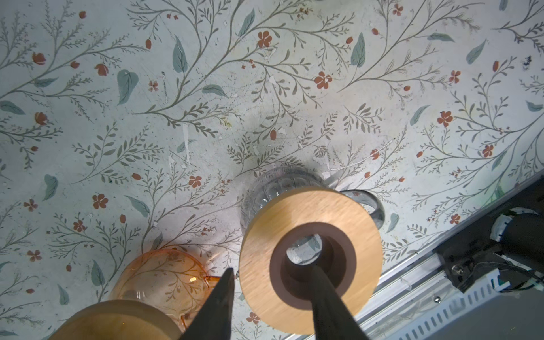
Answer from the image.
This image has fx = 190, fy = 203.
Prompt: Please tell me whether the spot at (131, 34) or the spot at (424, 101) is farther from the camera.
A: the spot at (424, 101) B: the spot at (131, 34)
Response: A: the spot at (424, 101)

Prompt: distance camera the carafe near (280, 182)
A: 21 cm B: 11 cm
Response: A: 21 cm

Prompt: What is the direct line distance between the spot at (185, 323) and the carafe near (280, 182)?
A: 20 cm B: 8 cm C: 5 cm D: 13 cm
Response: A: 20 cm

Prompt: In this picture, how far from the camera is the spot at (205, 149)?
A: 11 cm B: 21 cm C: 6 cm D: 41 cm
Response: B: 21 cm

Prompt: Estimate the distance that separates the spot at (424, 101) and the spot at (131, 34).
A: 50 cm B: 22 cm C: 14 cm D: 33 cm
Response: D: 33 cm

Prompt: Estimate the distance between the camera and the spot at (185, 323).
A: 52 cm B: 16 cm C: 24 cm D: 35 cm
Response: C: 24 cm

